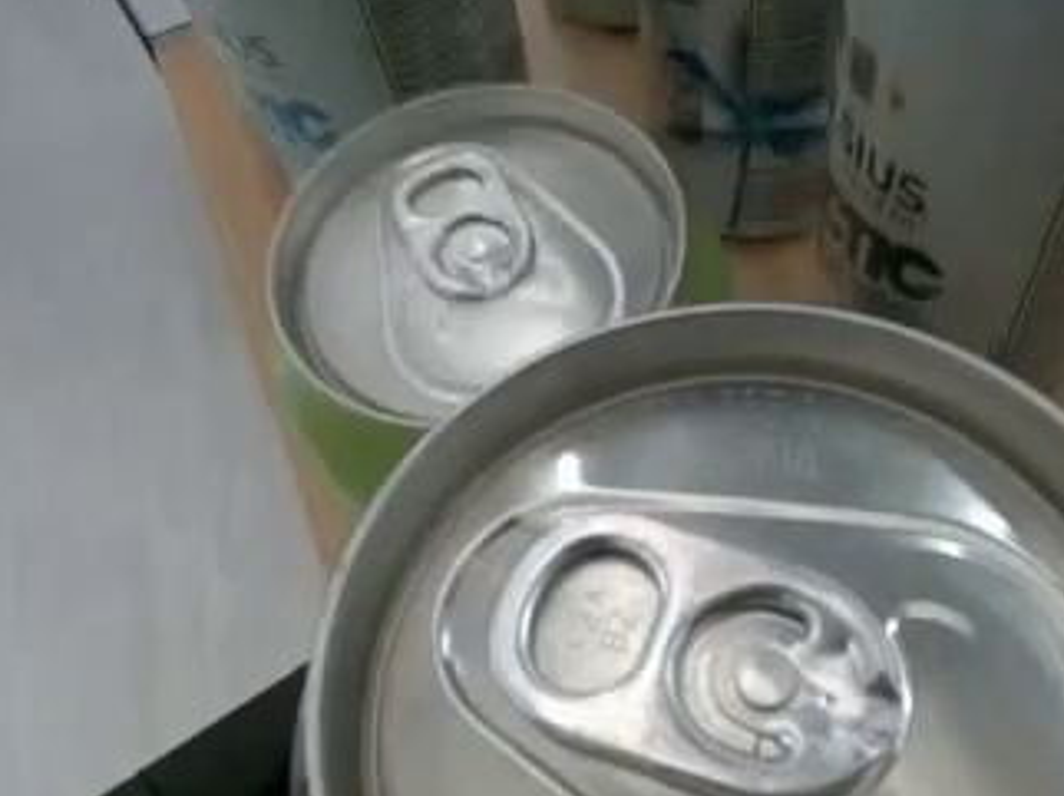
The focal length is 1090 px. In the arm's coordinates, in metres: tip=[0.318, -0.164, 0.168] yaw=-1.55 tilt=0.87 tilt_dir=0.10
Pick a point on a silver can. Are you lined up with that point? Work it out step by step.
Silver can: pixel (361, 18)
Where the gripper would land if it went straight down: (720, 709)
Gap right in the image ≈ -0.055 m
Gap up in the image ≈ 0.128 m
Image right, in the arm's axes = (cos(yaw), sin(yaw)) = (cos(-1.55), sin(-1.55)) = (0.021, -1.000)
Image up, in the arm's axes = (-sin(yaw), cos(yaw)) = (1.000, 0.021)
Move = gap right × image right + gap up × image up = -0.055 × (0.021, -1.000) + 0.128 × (1.000, 0.021) = (0.127, 0.058) m
New position = tip + move = (0.318, -0.164) + (0.127, 0.058) = (0.445, -0.106) m
Length of the move = √(0.127² + 0.058²) = 0.140 m
Lined up (within 0.02 m)? 0.140 ≥ 0.02, so no
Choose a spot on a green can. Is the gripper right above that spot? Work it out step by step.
Green can: pixel (487, 222)
Where the gripper would land if it went straight down: (720, 709)
Gap right in the image ≈ -0.029 m
Gap up in the image ≈ 0.069 m
Image right, in the arm's axes = (cos(yaw), sin(yaw)) = (cos(-1.55), sin(-1.55)) = (0.021, -1.000)
Image up, in the arm's axes = (-sin(yaw), cos(yaw)) = (1.000, 0.021)
Move = gap right × image right + gap up × image up = -0.029 × (0.021, -1.000) + 0.069 × (1.000, 0.021) = (0.068, 0.030) m
New position = tip + move = (0.318, -0.164) + (0.068, 0.030) = (0.386, -0.134) m
Length of the move = √(0.068² + 0.030²) = 0.074 m
Lined up (within 0.02 m)? 0.074 ≥ 0.02, so no
